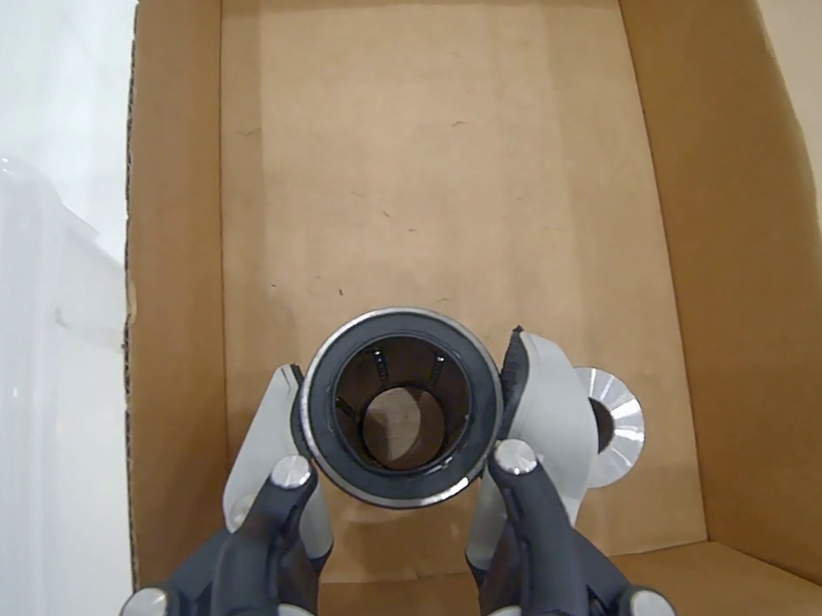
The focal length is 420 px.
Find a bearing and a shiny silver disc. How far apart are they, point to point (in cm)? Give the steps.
Bearing: pixel (404, 331), depth ~ 11.1 cm
Shiny silver disc: pixel (616, 433), depth ~ 12.7 cm
Gap in the image plane ~ 7.1 cm
Depth gap = 12.7 - 11.1 = 1.6 cm
Distance = sqrt(gap in the image plane**2 + depth gap**2) = sqrt(7.1**2 + 1.6**2) = 7.3 cm
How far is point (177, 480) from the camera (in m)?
0.125
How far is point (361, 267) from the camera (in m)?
0.181
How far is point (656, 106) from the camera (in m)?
0.186
